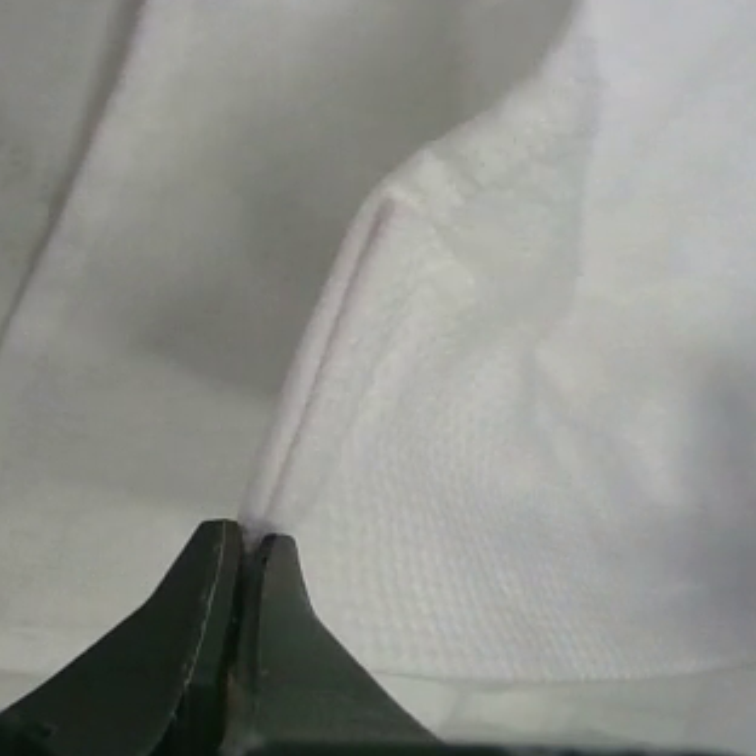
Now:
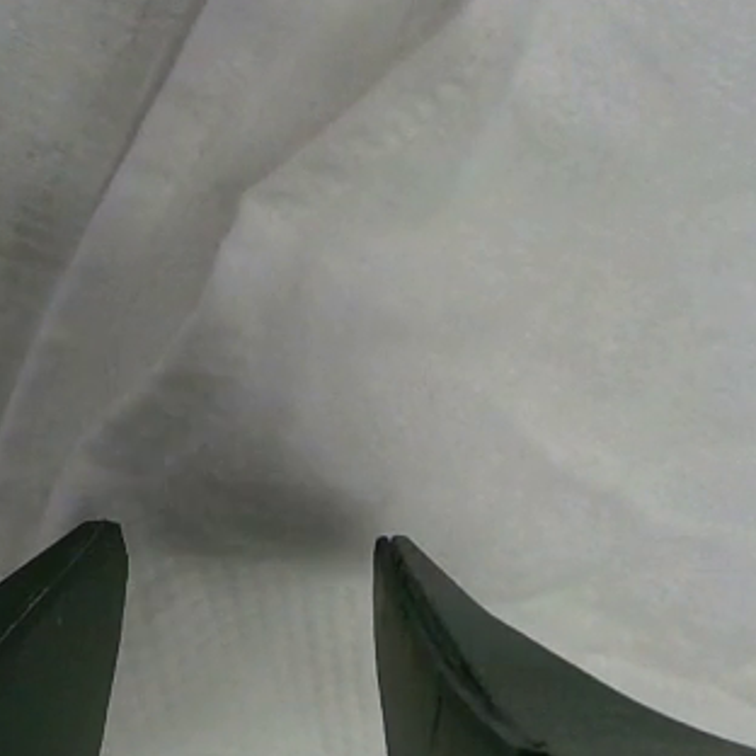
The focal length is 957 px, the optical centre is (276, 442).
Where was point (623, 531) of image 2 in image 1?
hidden
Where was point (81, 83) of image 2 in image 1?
out of view
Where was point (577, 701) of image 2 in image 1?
on the gripper
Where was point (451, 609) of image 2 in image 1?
on the gripper
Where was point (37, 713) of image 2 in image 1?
on the gripper
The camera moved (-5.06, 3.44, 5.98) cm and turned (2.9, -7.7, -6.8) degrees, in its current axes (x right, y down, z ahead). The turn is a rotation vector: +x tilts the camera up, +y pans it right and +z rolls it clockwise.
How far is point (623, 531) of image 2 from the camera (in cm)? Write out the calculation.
In image 1: hidden, so can't triangulate
Depth by eye ~ 20.8 cm
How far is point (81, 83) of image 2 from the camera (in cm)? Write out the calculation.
In image 1: out of view, so can't triangulate
Depth by eye ~ 13.1 cm
